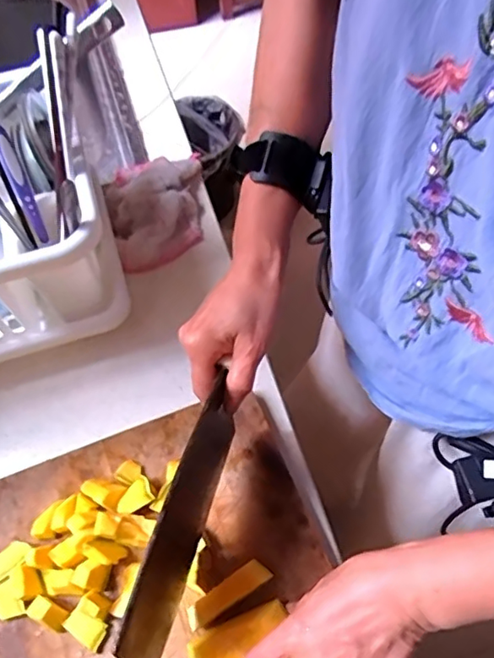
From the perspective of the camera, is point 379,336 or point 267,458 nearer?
point 379,336

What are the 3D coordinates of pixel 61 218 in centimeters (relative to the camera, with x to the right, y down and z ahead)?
(-16.6, -9.7, 50.8)

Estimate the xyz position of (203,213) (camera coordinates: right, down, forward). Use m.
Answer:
(-0.052, -0.134, 0.673)

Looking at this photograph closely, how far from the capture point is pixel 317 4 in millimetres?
391

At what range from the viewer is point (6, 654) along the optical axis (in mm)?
415

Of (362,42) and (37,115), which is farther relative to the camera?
(37,115)

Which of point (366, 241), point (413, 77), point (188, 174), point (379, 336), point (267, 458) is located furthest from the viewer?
point (188, 174)

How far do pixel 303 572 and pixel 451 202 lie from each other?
1.019ft

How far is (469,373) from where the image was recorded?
0.314 m

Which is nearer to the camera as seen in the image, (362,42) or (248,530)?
(362,42)

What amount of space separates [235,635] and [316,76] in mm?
405

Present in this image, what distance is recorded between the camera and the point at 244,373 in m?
0.396

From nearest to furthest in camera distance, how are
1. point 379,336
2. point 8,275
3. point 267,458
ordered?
1. point 379,336
2. point 8,275
3. point 267,458

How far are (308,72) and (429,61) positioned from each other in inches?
6.93

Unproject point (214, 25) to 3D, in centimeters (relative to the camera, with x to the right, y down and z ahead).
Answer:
(-12.4, -110.6, 218.2)

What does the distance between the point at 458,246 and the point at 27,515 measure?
40.5cm

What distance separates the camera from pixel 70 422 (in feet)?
1.787

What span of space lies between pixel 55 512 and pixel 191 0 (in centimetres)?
209.3

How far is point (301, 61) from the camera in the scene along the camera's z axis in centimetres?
40.2

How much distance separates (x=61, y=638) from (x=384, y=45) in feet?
1.481

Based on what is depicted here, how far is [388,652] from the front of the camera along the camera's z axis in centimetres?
31.9

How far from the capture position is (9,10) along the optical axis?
0.963 meters

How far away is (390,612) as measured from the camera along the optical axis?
12.73 inches
